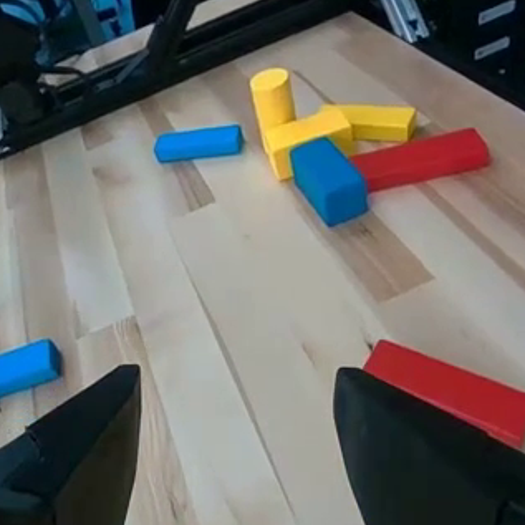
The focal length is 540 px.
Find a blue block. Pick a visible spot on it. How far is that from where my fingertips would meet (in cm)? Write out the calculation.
Where the fingertips would meet: pixel (243, 392), depth ≈ 11.0 cm
Blue block: pixel (330, 183), depth ≈ 35.1 cm
Ahead = object depth - fingertip depth = 35.1 - 11.0 = 24.1 cm
Right of the fingertips ≈ 7.9 cm
Down from the fingertips ≈ -9.4 cm
Distance = √(ahead² + right² + down²) = √(24.1² + 7.9² + (-9.4)²) = 27.0 cm
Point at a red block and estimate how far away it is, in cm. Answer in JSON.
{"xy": [492, 406], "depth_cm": 24.3}
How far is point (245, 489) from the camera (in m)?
0.27
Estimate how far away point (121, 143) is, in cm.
52.2
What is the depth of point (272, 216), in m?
0.39
